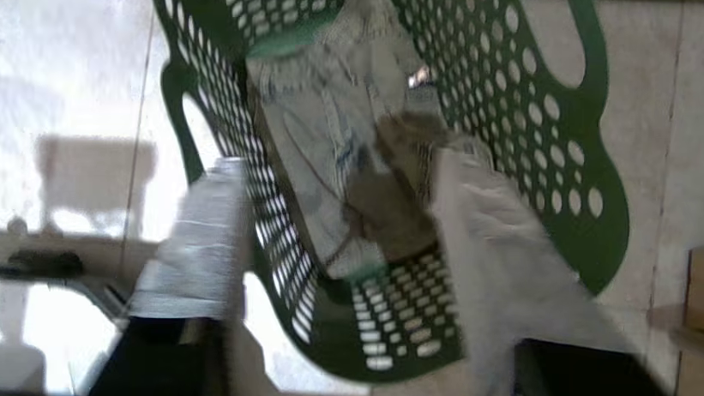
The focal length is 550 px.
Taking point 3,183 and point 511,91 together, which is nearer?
point 511,91

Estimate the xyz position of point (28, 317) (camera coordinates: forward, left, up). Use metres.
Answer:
(0.424, 0.265, -0.098)

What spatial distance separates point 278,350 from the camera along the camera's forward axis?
693 mm

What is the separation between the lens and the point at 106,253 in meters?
0.668

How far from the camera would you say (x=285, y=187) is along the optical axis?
2.118 ft

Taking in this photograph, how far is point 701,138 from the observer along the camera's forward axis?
0.740m

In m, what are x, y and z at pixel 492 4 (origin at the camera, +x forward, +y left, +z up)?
(0.461, -0.114, 0.160)

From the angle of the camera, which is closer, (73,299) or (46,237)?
(73,299)

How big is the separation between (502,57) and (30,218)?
0.585m

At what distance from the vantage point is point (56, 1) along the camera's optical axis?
0.666m

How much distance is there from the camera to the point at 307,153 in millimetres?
653

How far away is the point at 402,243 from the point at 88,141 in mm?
413

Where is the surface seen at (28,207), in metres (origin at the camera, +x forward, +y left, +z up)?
(0.661, 0.414, -0.011)

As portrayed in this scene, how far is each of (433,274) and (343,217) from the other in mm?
125

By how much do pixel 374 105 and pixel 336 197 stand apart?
0.379 feet

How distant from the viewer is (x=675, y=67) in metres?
0.739

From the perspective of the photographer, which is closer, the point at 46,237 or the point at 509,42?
the point at 509,42

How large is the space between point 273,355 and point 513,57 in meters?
0.450

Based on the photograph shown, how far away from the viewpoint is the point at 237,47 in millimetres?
624

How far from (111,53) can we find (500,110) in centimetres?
48.1

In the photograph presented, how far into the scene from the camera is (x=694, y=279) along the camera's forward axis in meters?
0.725
